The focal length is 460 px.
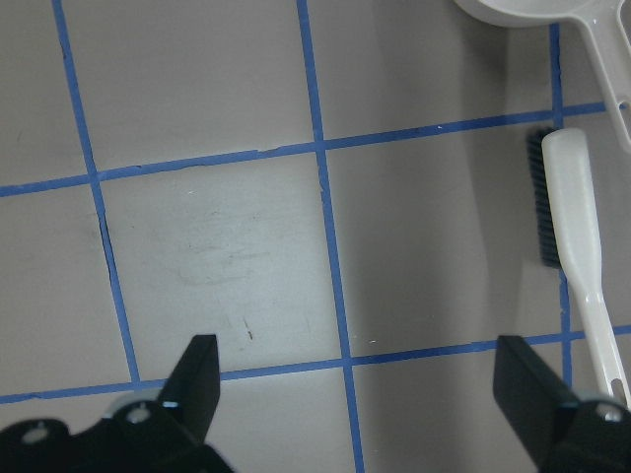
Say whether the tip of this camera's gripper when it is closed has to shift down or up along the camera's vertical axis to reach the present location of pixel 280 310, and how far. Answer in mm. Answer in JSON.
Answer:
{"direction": "down", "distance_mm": 44}

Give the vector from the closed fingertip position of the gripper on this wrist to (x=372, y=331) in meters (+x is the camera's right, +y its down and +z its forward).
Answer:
(0.041, 0.066, 0.343)

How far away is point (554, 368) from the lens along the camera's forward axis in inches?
19.86

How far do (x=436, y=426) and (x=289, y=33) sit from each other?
1.473 ft

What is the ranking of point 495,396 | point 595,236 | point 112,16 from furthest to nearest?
point 112,16 → point 595,236 → point 495,396

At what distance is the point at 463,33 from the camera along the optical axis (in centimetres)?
44.6

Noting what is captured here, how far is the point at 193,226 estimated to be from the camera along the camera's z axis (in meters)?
0.48

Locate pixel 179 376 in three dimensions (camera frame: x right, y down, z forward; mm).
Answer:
(-36, 36, 117)

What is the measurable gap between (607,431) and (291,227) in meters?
0.40

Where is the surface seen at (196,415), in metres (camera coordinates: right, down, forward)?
(-0.033, 0.047, 0.119)

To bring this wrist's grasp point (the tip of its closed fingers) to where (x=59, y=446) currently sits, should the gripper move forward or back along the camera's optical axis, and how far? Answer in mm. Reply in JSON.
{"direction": "back", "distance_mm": 68}

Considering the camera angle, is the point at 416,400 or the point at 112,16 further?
the point at 416,400

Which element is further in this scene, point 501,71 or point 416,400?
point 416,400

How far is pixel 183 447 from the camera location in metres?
0.08

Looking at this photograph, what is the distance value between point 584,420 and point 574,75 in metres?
0.45

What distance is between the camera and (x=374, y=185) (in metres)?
0.47

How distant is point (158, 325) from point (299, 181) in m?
0.22

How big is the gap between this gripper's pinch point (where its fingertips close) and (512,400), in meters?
0.05

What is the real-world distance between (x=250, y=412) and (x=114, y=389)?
0.16 m

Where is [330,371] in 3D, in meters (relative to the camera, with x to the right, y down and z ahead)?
(0.008, 0.152, 0.511)

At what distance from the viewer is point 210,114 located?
1.525ft

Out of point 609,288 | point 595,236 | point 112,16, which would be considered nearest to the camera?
point 595,236

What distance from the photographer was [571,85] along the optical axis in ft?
1.48

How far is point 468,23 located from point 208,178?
299mm

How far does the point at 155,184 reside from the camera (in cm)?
47.8

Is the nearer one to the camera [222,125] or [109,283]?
[222,125]

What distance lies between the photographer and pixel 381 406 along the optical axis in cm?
51.7
